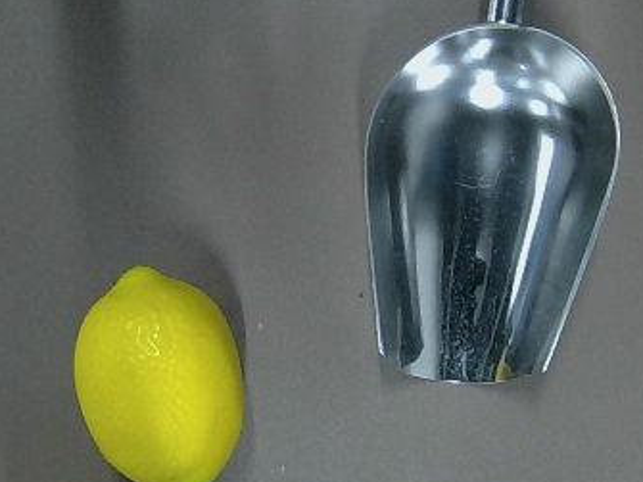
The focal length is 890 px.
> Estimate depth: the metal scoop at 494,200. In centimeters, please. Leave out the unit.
35.3
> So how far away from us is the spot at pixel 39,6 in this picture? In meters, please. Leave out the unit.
0.383
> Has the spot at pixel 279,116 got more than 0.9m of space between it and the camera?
no
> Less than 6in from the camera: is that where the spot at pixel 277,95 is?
no
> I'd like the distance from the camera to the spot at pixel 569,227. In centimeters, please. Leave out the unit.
35.4
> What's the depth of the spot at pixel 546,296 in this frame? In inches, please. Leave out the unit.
14.2
